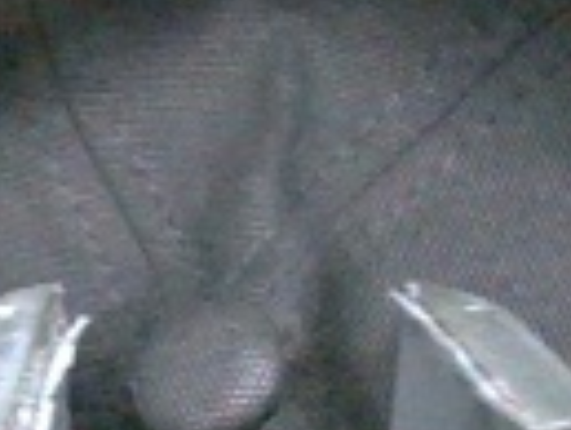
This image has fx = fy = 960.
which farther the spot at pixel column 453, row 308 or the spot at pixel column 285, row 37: spot at pixel column 285, row 37
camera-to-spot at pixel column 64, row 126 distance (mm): 163
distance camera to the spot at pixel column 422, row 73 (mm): 165
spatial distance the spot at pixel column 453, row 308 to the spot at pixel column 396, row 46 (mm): 76
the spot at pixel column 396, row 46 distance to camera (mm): 166
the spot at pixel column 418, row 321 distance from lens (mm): 98
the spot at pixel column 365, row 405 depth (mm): 132
